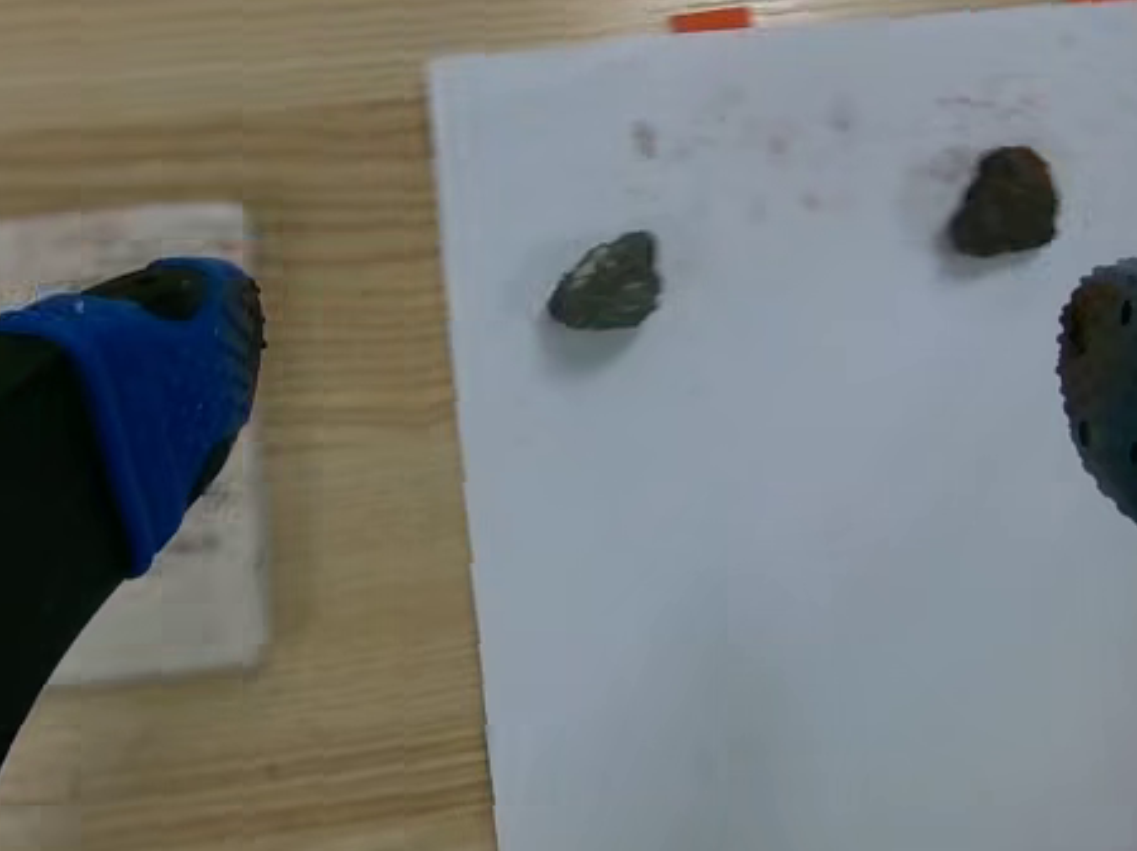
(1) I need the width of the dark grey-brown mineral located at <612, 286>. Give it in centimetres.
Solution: roughly 2.4 cm
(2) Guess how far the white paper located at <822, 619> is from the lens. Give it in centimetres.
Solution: roughly 23.2 cm
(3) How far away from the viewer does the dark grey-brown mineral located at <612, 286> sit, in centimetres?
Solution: roughly 22.0 cm
